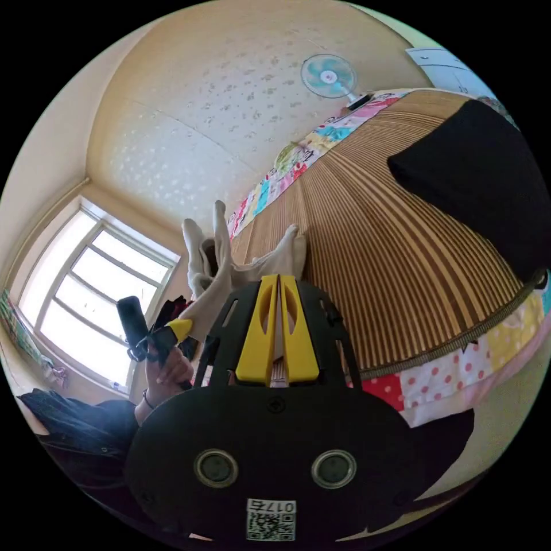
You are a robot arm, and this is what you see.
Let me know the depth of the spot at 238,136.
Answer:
1.04 metres
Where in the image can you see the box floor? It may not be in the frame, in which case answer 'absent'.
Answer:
absent
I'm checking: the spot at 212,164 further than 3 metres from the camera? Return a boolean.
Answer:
False
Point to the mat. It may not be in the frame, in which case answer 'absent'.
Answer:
373,258
